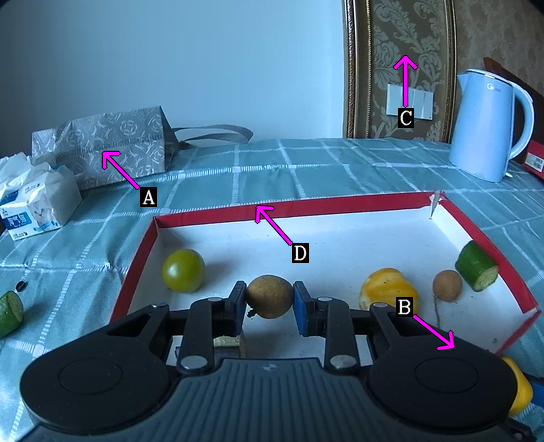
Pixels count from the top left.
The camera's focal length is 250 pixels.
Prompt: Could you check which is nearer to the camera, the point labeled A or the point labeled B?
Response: the point labeled B

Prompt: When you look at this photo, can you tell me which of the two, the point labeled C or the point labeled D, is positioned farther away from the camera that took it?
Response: the point labeled C

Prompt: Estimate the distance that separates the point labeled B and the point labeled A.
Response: 49 cm

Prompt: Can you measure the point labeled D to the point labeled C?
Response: 66 cm

